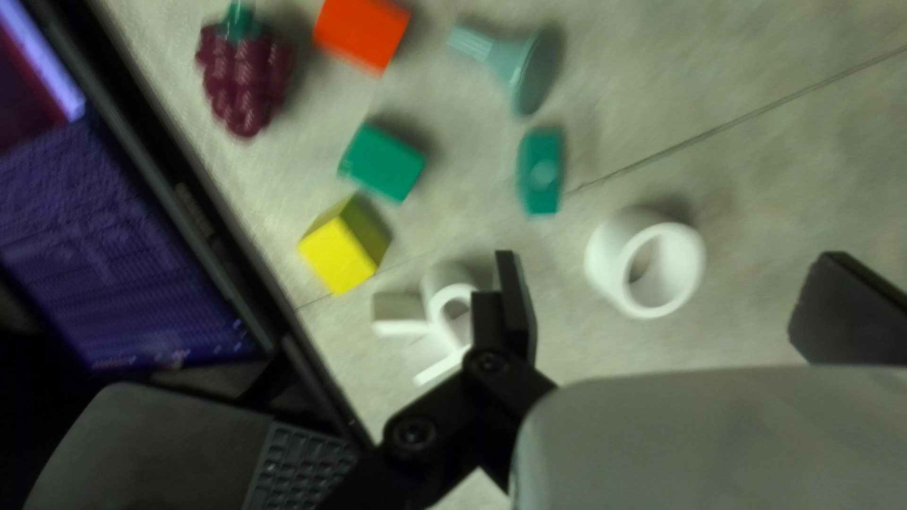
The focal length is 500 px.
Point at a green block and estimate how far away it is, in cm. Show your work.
Location: (382, 163)
Edge pixels: (349, 146), (414, 182)
Span in the image = sqrt((414 - 349)^2 + (182 - 146)^2) = 74 px
Actual span ≈ 4.1 cm
Distance from the camera = focal length * actual span / span in the image = 500 * 4.1 / 74 = 27.7 cm
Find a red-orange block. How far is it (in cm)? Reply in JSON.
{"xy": [360, 25], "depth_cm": 25.5}
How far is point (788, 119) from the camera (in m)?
0.349
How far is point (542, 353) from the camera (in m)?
0.378
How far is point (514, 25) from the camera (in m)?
0.300
